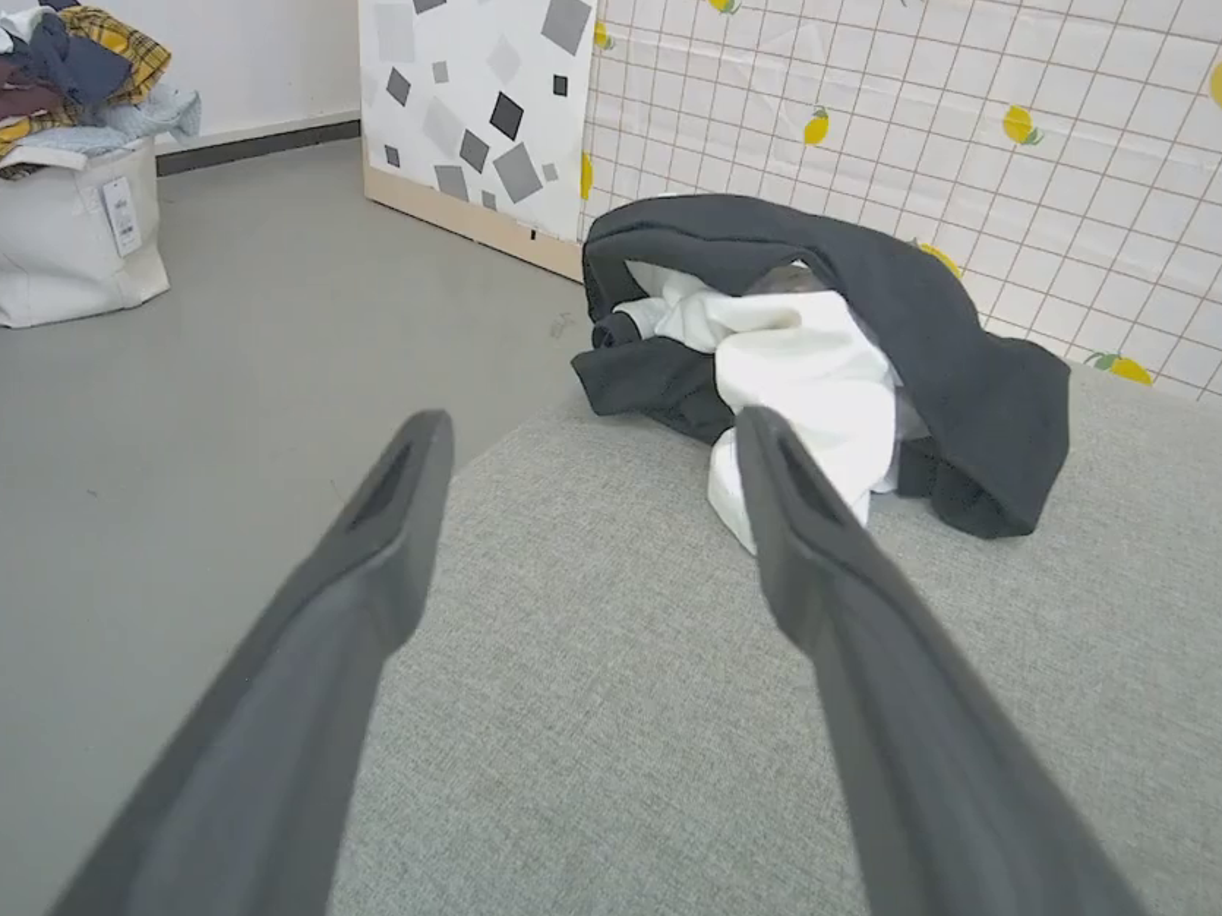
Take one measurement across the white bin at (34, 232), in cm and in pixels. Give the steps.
Physical span ≈ 22.5 cm
Edge pixels: (23, 179), (55, 321)
Span in the image = √((55 − 23)² + (321 − 179)²) = 146 px
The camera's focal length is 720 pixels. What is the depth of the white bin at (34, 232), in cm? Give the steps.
Distance from the camera = focal length × physical span ÷ span in the image = 720 × 22.5 ÷ 146 = 111.0 cm
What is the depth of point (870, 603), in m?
0.09
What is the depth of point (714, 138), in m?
1.08
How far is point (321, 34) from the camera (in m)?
1.78
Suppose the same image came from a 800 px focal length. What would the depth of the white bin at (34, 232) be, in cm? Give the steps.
Distance from the camera = focal length × physical span ÷ span in the image = 800 × 22.5 ÷ 146 = 123.3 cm
